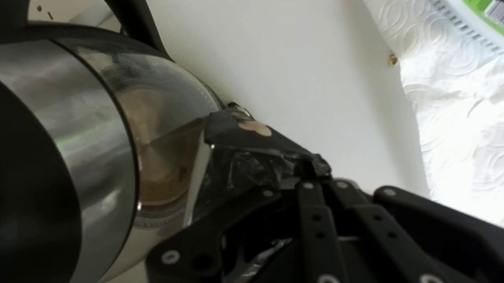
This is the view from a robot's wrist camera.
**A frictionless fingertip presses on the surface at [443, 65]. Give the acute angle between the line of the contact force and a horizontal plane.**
77°.

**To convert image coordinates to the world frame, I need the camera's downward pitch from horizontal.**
79°.

